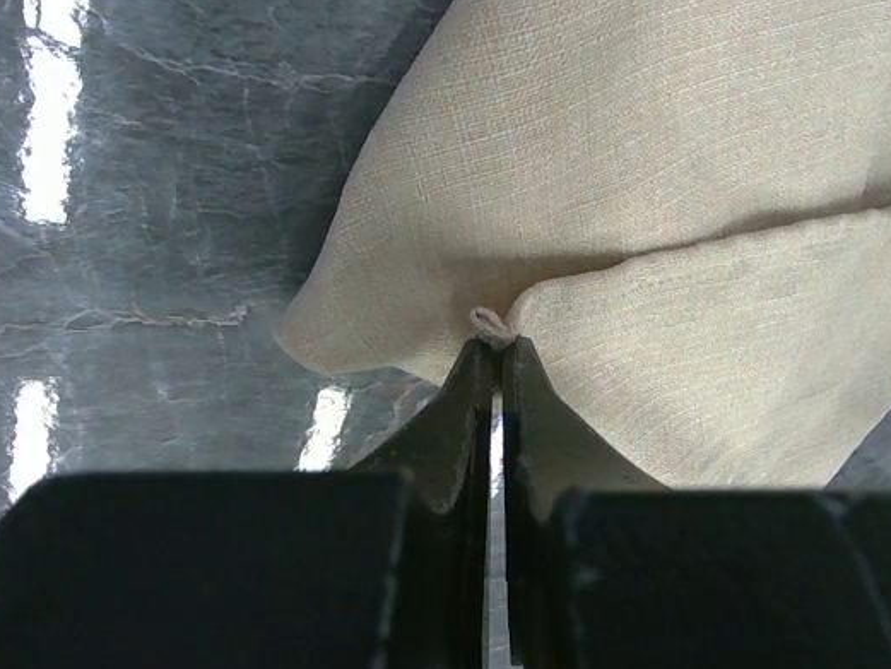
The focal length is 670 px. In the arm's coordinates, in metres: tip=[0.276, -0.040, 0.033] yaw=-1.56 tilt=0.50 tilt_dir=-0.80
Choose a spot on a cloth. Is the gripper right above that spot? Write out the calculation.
Cloth: at (712, 130)
Where the gripper would land: (483, 326)
Error right in the image ≈ 0.063 m
Error up in the image ≈ 0.036 m
Image right, in the arm's axes = (cos(yaw), sin(yaw)) = (cos(-1.56), sin(-1.56)) = (0.011, -1.000)
Image up, in the arm's axes = (-sin(yaw), cos(yaw)) = (1.000, 0.011)
Move = error right × image right + error up × image up = 0.063 × (0.011, -1.000) + 0.036 × (1.000, 0.011) = (0.037, -0.063) m
Target = tip + move = (0.276, -0.040) + (0.037, -0.063) = (0.313, -0.103) m
Distance to move = √(0.037² + (-0.063)²) = 0.073 m
Lined up (within 0.02 m)? 0.073 ≥ 0.02, so no
